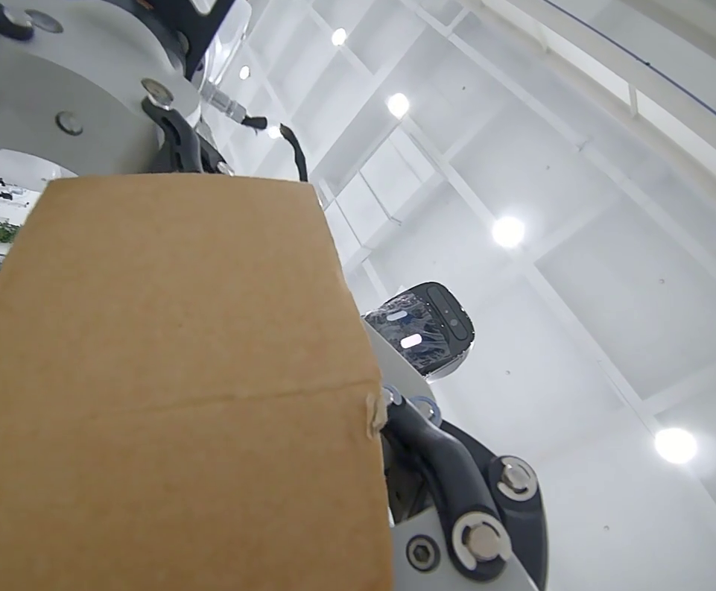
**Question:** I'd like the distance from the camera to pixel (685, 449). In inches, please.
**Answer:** about 143 in

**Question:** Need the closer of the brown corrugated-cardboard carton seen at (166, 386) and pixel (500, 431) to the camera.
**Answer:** the brown corrugated-cardboard carton seen at (166, 386)

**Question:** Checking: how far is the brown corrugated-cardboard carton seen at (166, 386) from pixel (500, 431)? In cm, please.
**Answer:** about 527 cm

